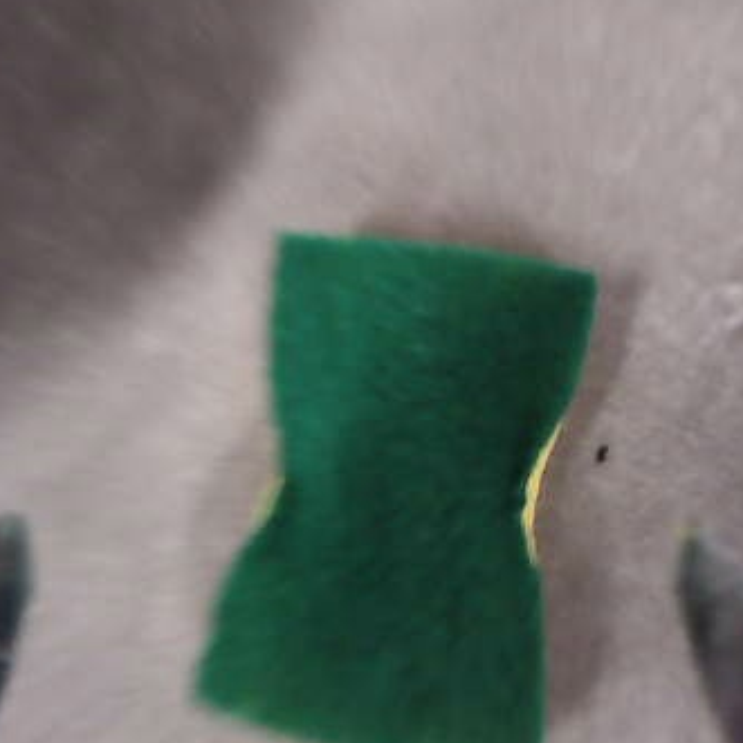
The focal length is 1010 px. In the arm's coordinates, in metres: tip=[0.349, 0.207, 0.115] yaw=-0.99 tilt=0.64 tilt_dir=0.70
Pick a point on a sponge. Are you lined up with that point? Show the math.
Sponge: at (407, 508)
Where the gripper would land if lowered vertically: (380, 567)
Error right in the picture ≈ 0.005 m
Error up in the picture ≈ 0.011 m
Picture right, in the arm's axes = (cos(yaw), sin(yaw)) = (cos(-0.99), sin(-0.99)) = (0.549, -0.836)
Picture up, in the arm's axes = (-sin(yaw), cos(yaw)) = (0.836, 0.549)
Move = error right × picture right + error up × picture up = 0.005 × (0.549, -0.836) + 0.011 × (0.836, 0.549) = (0.012, 0.002) m
Target = tip + move = (0.349, 0.207) + (0.012, 0.002) = (0.361, 0.209) m
Length of the move = √(0.012² + 0.002²) = 0.012 m
Lined up (within 0.02 m)? 0.012 < 0.02, so yes
